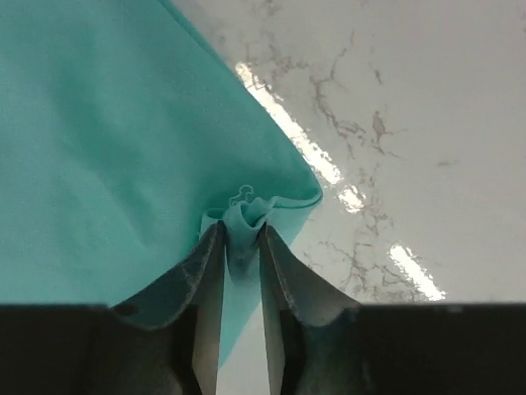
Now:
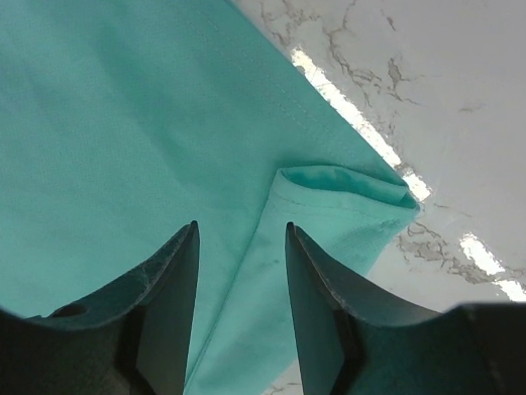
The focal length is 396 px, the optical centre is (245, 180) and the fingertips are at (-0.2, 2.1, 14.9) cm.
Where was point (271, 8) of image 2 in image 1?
[256, 53]
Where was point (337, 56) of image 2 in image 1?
[323, 106]
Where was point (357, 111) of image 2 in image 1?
[340, 162]
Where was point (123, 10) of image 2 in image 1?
[87, 48]
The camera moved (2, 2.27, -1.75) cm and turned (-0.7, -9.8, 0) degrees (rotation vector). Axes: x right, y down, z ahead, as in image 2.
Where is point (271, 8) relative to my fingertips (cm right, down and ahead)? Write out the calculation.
In image 1: (256, 53)
Lens distortion: small
With the camera's turn undone = (256, 53) rotated by (0.7, 9.8, 0) degrees = (325, 45)
Parallax in x = 325 - 271 = 54 px
Pixels from centre = 325 - 245 = 80 px
Depth = (focal length × move right - pixels from centre × move ahead) / parallax = (396 × 2 - 80 × (-1.75)) / 54 = (792 - (-140)) / 54 = 932 / 54 = 17.3 cm
Right of the camera = (x - centre x) × depth / focal length = (271 - 245) × 17.3 / 396 = 1.1 cm
Down from the camera = (y - centre y) × depth / focal length = (8 - 180) × 17.3 / 396 = -7.5 cm
From the fingertips = (right, down, depth) - fingertips = (1.1, -7.5, 17.3) - (-0.2, 2.1, 14.9) = (1.3, -9.6, 2.4) cm
Between the fingers? no
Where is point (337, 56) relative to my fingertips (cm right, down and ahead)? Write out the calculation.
In image 1: (323, 106)
Lens distortion: small
With the camera's turn undone = (323, 106) rotated by (0.7, 9.8, 0) degrees = (397, 97)
Parallax in x = 397 - 337 = 60 px
Pixels from centre = 397 - 245 = 152 px
Depth = (focal length × move right - pixels from centre × move ahead) / parallax = (396 × 2 - 152 × (-1.75)) / 60 = (792 - (-266)) / 60 = 1058 / 60 = 17.6 cm
Right of the camera = (x - centre x) × depth / focal length = (337 - 245) × 17.6 / 396 = 4.1 cm
Down from the camera = (y - centre y) × depth / focal length = (56 - 180) × 17.6 / 396 = -5.5 cm
From the fingertips = (right, down, depth) - fingertips = (4.1, -5.5, 17.6) - (-0.2, 2.1, 14.9) = (4.3, -7.6, 2.7) cm
Between the fingers? no
